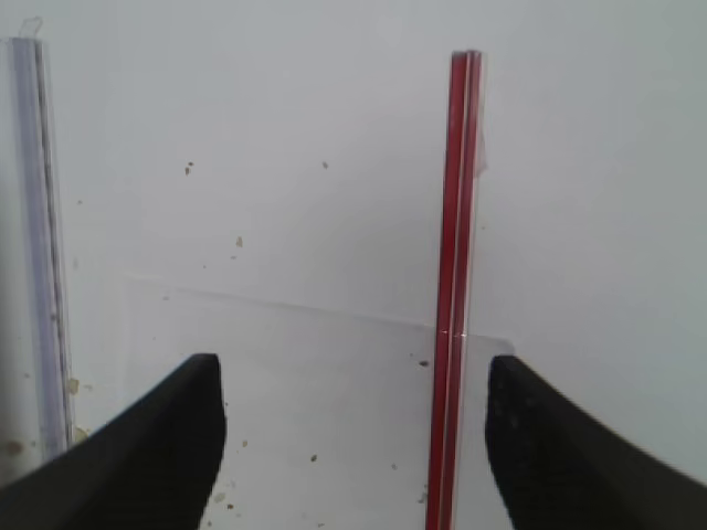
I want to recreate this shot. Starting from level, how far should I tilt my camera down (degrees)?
76°
